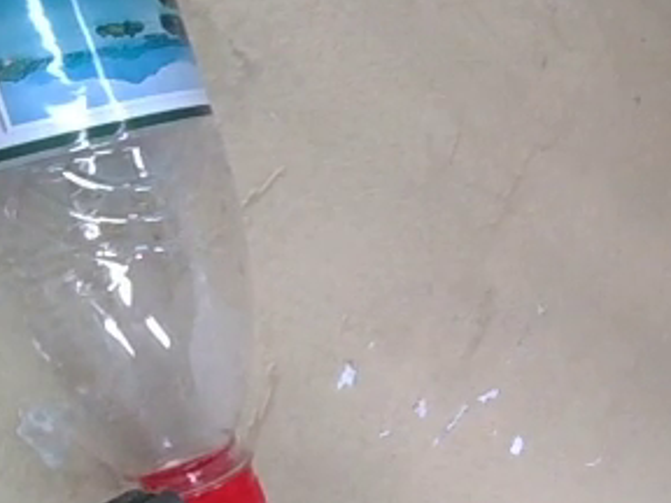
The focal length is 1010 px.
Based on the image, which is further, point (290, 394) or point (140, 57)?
point (290, 394)

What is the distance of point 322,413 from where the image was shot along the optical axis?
1.004 feet

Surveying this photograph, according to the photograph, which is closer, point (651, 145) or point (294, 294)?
point (294, 294)

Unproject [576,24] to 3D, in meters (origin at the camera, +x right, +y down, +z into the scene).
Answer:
(0.086, -0.081, 0.356)

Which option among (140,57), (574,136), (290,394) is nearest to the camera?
(140,57)

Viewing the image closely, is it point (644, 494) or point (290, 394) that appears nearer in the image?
point (290, 394)

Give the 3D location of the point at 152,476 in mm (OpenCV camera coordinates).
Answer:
(-43, 54, 247)

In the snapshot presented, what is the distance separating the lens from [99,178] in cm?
21.9

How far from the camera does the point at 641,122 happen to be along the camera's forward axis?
1.213 ft

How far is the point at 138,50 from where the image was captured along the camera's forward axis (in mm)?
221

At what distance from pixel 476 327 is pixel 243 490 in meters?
0.115

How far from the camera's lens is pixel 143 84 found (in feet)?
0.725

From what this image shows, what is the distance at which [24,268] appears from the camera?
0.747 feet

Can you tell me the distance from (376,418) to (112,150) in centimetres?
13.3

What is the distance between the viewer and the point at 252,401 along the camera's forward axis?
295 millimetres

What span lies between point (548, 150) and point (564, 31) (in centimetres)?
4.3

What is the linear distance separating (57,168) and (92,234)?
1.5 centimetres

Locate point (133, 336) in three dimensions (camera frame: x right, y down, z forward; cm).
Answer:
(-4.4, 2.0, 23.5)

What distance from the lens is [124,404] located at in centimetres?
24.1

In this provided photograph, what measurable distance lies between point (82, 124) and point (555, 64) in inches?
7.45

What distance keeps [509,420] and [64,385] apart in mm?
155

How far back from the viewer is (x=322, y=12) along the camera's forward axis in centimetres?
31.0

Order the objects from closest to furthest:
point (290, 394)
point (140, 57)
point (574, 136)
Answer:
point (140, 57) → point (290, 394) → point (574, 136)
